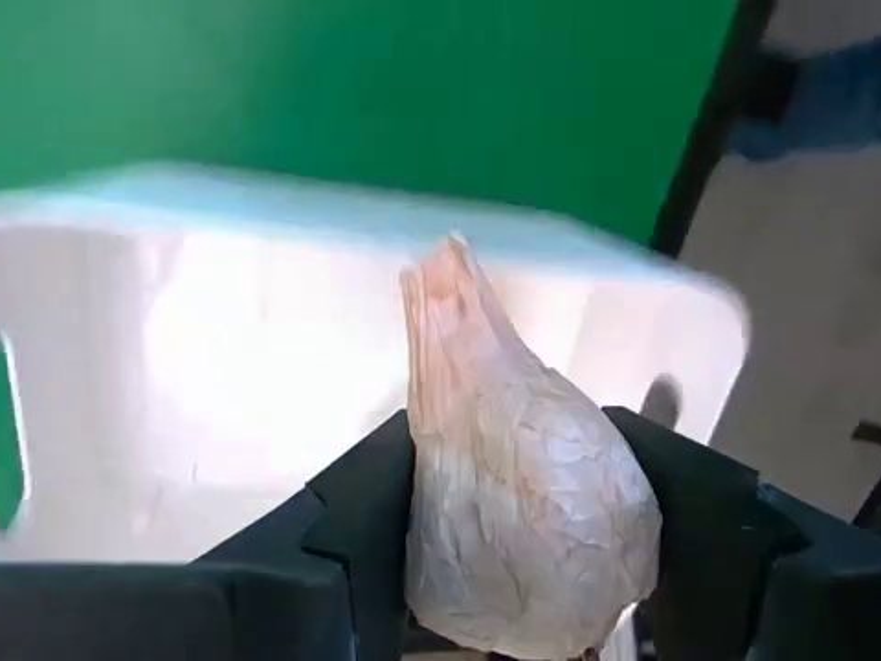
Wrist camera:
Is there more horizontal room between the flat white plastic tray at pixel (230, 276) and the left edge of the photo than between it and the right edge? No
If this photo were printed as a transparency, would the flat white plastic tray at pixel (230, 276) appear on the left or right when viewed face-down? Right
